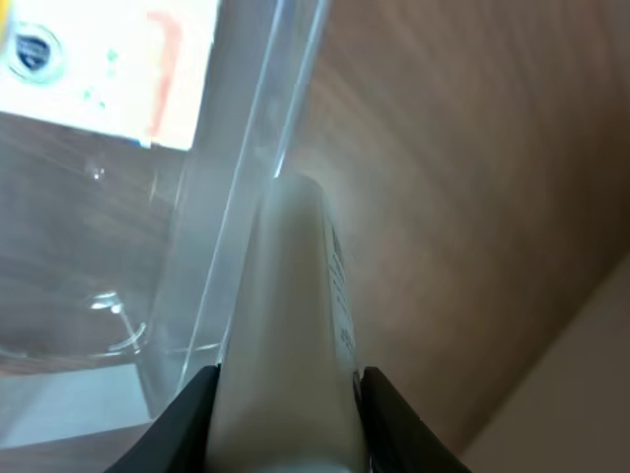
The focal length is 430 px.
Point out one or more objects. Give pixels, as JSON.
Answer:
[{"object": "small white bottle", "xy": [294, 327]}]

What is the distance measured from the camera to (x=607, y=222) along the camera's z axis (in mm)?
659

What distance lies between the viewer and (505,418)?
0.79m

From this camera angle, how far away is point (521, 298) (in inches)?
24.58

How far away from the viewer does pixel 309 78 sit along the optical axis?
0.30m

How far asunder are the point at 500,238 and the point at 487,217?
5.0cm

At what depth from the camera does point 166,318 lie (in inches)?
12.79

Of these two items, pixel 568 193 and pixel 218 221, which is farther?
pixel 568 193

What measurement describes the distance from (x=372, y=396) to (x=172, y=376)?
1.030ft

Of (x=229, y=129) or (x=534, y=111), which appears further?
(x=534, y=111)

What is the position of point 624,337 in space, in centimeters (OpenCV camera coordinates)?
(51.5, 16.8, 72.9)

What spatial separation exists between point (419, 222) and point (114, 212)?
0.28 m

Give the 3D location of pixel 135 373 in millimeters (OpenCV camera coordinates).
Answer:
(-139, 106, 321)

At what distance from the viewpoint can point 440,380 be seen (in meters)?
0.61

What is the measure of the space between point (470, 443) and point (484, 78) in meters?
0.67

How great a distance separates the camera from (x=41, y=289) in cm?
26.5

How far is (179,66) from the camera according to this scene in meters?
0.18

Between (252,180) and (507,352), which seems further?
(507,352)
